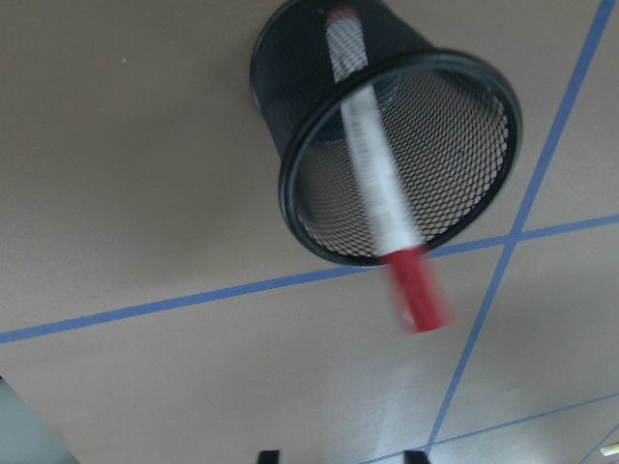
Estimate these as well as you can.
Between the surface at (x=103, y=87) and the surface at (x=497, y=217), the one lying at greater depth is the surface at (x=497, y=217).
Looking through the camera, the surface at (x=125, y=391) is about 39.0 centimetres away.
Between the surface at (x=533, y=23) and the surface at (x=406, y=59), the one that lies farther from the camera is the surface at (x=533, y=23).
